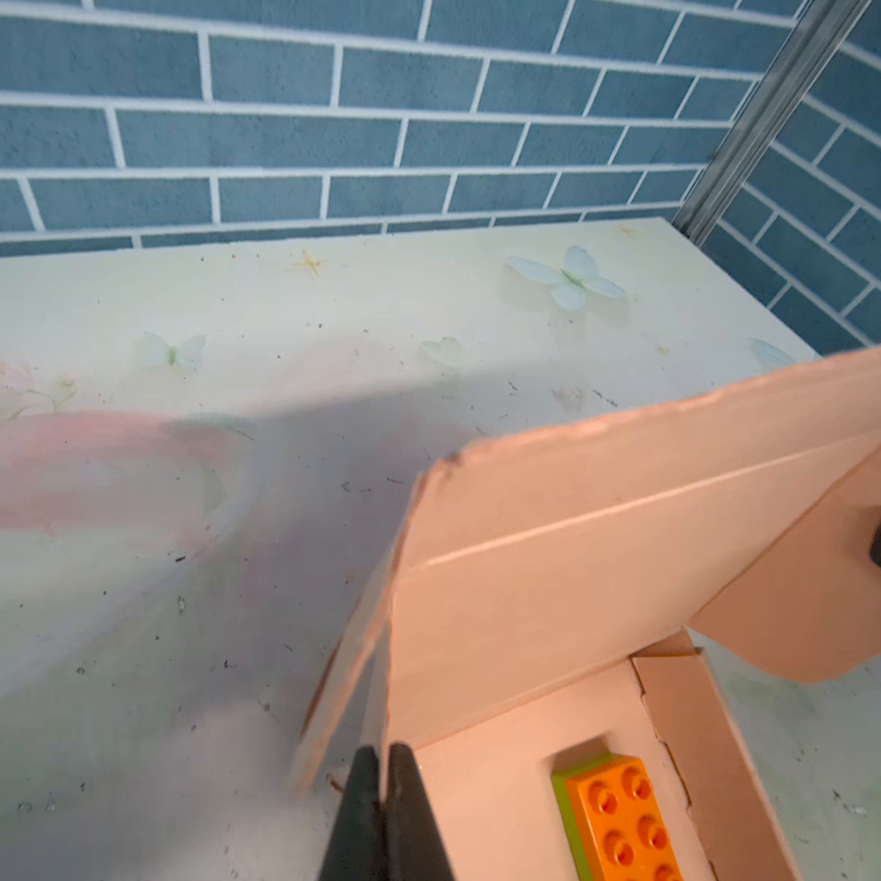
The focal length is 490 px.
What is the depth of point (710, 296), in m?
0.51
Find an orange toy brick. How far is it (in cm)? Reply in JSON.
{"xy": [621, 849], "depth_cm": 19.5}
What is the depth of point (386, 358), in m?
0.37
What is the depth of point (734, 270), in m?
0.62
